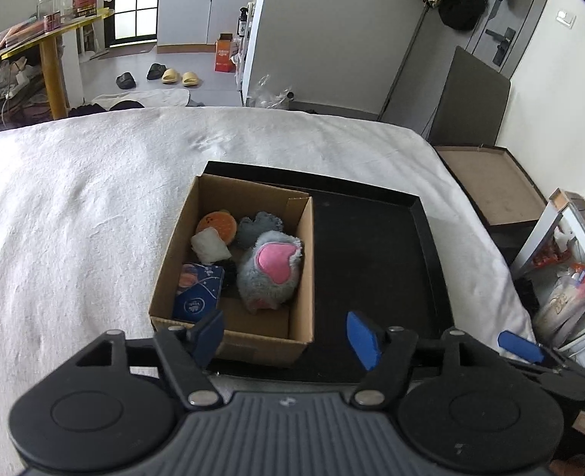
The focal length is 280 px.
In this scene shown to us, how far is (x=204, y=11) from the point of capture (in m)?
1.751

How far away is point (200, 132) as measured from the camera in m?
0.566

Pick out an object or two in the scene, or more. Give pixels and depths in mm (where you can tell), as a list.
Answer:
- black tray [370, 260]: 428 mm
- white bed cover [80, 207]: 384 mm
- small grey plush [259, 226]
- blue tissue pack [198, 295]: 293 mm
- pink heart [271, 274]: 295 mm
- cardboard box [303, 283]: 295 mm

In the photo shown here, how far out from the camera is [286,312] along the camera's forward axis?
333mm

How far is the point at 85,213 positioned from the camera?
0.377 metres

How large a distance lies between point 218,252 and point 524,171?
1.034 meters

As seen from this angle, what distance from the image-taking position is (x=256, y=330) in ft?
1.028

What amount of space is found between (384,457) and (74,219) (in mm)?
503

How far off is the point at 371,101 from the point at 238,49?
0.961 metres

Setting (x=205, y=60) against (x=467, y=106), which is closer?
(x=467, y=106)

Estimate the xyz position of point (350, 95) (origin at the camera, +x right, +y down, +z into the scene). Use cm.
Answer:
(36.0, -88.6, 157.7)

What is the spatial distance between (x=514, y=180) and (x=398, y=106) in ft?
3.410

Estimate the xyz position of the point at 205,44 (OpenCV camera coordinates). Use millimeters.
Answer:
(-761, -1744, 2020)

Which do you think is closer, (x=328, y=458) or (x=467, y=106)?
(x=328, y=458)

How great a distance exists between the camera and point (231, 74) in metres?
1.787

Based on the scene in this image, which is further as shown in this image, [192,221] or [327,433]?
[192,221]

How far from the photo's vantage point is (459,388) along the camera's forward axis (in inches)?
2.22

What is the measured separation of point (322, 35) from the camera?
1.237 metres
